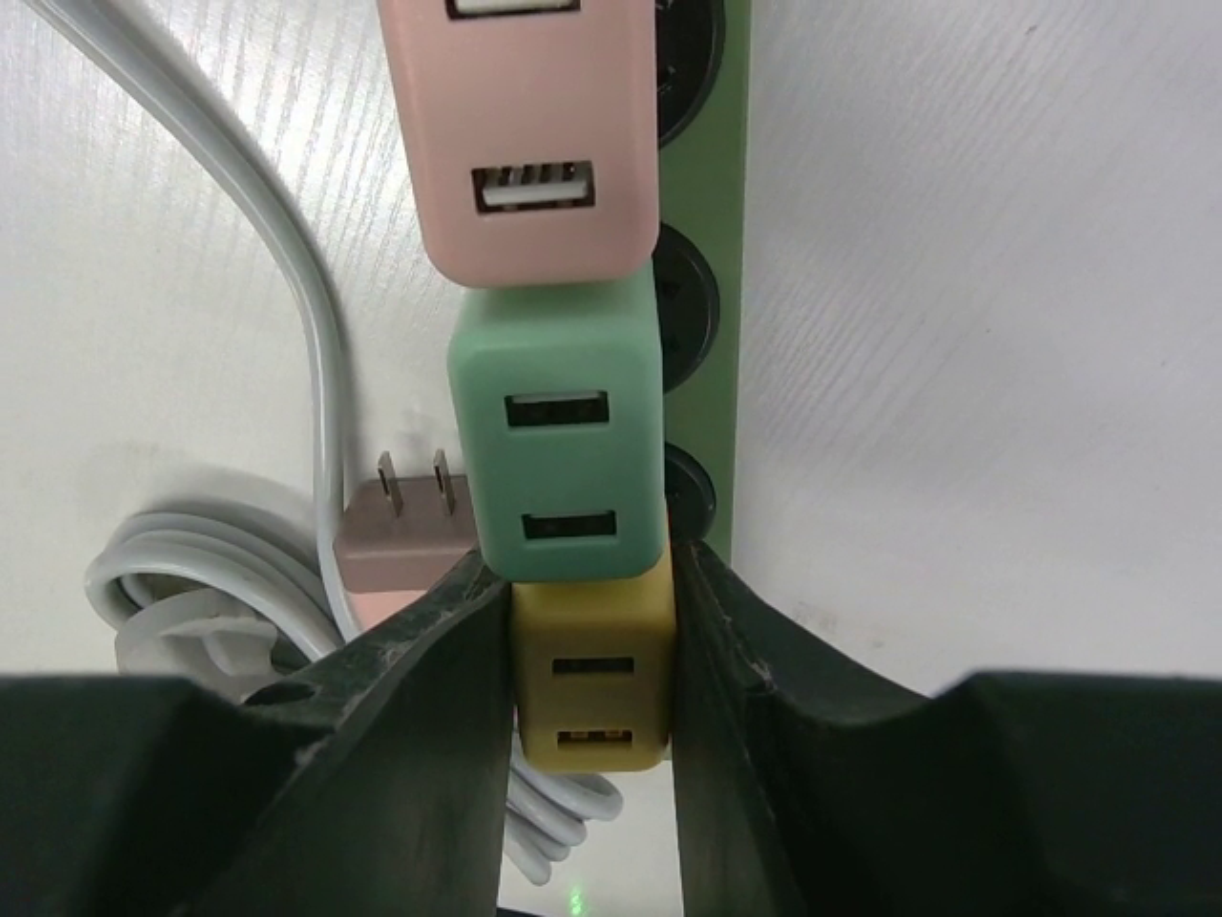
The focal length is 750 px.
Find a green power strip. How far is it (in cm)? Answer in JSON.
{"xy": [703, 230], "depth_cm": 13.0}
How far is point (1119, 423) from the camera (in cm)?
18.4
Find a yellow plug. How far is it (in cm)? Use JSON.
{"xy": [590, 688], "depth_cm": 11.4}
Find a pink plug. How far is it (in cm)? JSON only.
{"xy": [514, 132], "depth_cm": 7.4}
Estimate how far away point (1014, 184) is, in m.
0.15
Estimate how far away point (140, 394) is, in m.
0.17
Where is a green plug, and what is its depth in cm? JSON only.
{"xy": [560, 459], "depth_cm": 9.5}
